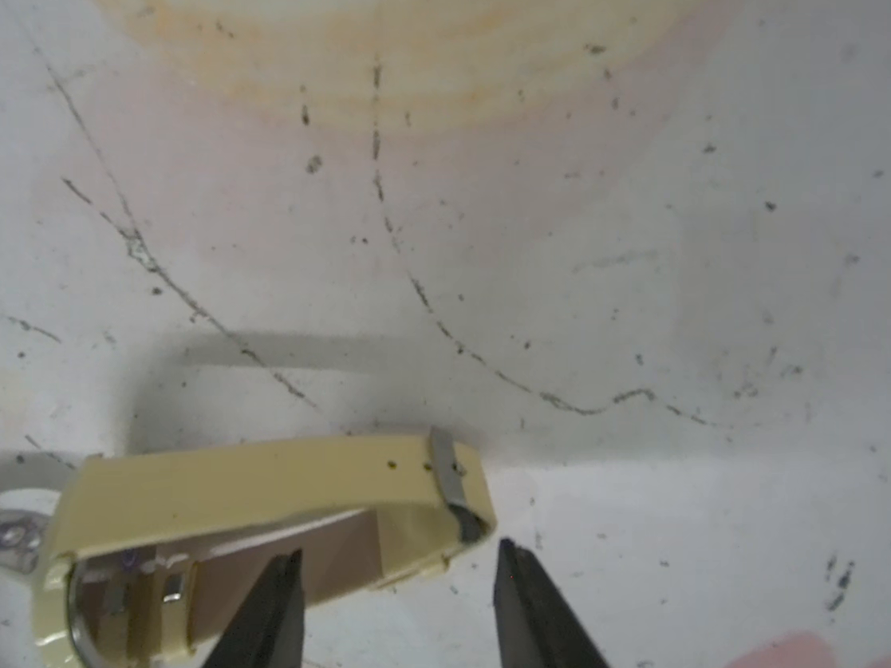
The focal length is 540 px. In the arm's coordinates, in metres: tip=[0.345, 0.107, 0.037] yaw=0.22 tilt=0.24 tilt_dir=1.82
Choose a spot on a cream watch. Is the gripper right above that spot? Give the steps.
Cream watch: at (267, 497)
Where the gripper would land: (397, 547)
Error right in the image ≈ -0.023 m
Error up in the image ≈ 0.016 m
Image right, in the arm's axes = (cos(yaw), sin(yaw)) = (cos(0.22), sin(0.22)) = (0.976, 0.218)
Image up, in the arm's axes = (-sin(yaw), cos(yaw)) = (-0.218, 0.976)
Move = error right × image right + error up × image up = -0.023 × (0.976, 0.218) + 0.016 × (-0.218, 0.976) = (-0.026, 0.011) m
Target = tip + move = (0.345, 0.107) + (-0.026, 0.011) = (0.319, 0.118) m
Length of the move = √((-0.026)² + 0.011²) = 0.028 m
Lined up (within 0.02 m)? 0.028 ≥ 0.02, so no
